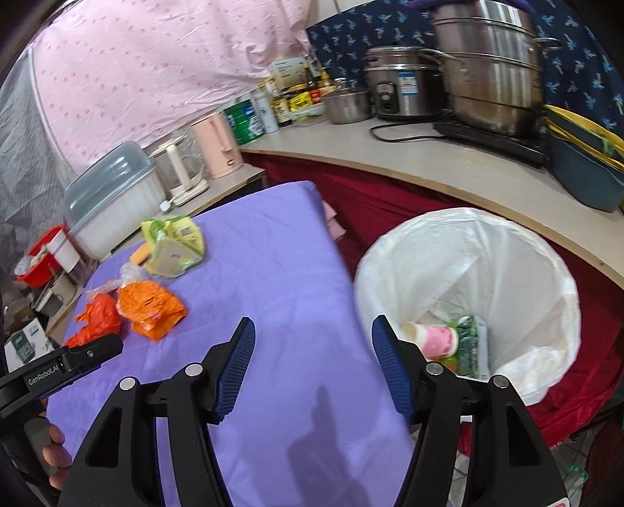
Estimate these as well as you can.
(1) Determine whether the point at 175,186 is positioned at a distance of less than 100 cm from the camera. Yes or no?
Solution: Yes
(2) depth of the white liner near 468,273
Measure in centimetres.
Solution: 32.5
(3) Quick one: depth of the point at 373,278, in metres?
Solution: 0.231
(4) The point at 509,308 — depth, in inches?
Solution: 10.7
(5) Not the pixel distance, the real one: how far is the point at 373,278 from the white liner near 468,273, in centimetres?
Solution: 20.9
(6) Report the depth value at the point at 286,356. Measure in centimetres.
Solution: 23.1
